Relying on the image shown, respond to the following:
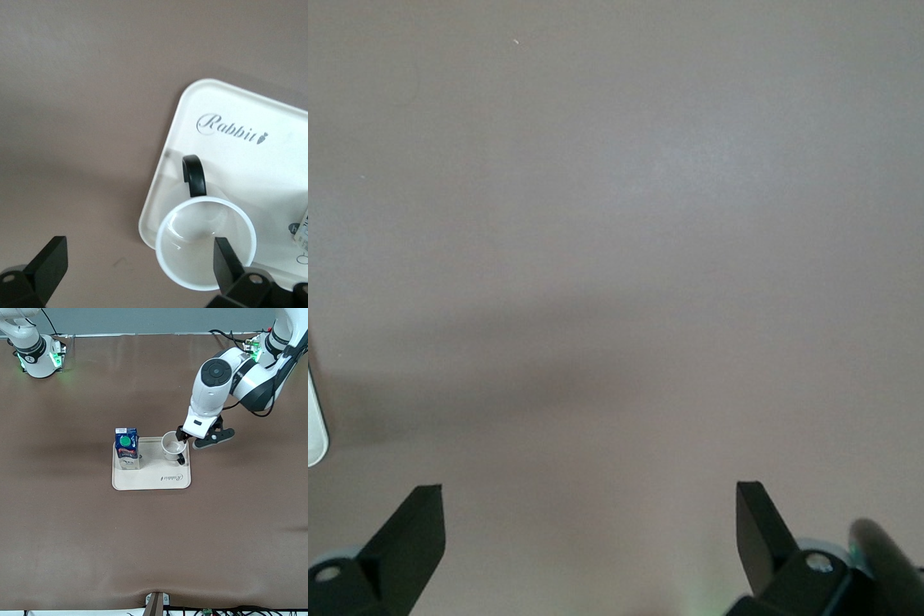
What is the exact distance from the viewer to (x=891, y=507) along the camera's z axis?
0.649 m

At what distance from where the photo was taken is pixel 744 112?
22.54 inches

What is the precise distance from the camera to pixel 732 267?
60.1cm

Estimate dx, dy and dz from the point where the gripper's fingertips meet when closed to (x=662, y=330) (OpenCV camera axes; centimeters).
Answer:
(6.6, -3.3, 45.0)

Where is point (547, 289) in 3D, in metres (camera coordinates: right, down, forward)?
(-0.083, -0.023, 0.608)

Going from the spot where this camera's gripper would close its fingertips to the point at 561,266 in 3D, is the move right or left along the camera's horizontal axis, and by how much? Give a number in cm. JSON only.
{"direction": "left", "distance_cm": 5.7}

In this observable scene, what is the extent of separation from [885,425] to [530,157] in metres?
0.558

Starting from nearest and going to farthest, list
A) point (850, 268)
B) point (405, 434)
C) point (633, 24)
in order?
point (633, 24) → point (850, 268) → point (405, 434)

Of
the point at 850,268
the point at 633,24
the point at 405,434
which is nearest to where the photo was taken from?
the point at 633,24

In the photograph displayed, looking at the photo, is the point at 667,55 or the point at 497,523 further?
the point at 497,523

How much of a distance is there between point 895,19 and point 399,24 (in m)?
0.562

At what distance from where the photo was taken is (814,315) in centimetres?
60.9

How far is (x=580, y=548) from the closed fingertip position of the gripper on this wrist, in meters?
0.566

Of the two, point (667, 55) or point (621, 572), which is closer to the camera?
point (667, 55)

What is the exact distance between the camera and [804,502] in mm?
649

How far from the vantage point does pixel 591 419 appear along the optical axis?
2.079ft

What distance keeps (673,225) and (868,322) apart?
0.272 meters

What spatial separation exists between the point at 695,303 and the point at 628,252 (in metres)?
0.103

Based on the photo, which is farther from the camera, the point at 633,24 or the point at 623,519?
the point at 623,519

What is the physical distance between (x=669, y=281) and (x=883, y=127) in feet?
1.011

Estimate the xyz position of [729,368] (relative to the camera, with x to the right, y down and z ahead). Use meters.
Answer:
(0.143, 0.076, 0.621)

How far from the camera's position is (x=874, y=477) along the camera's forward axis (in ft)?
2.108

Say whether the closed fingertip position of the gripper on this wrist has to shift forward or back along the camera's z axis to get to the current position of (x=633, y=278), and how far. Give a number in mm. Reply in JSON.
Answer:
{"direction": "forward", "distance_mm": 441}

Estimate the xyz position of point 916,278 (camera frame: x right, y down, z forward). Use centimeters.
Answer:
(36.8, -3.7, 60.0)

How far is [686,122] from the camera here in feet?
1.887

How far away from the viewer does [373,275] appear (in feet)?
1.991

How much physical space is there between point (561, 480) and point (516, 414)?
0.107 meters
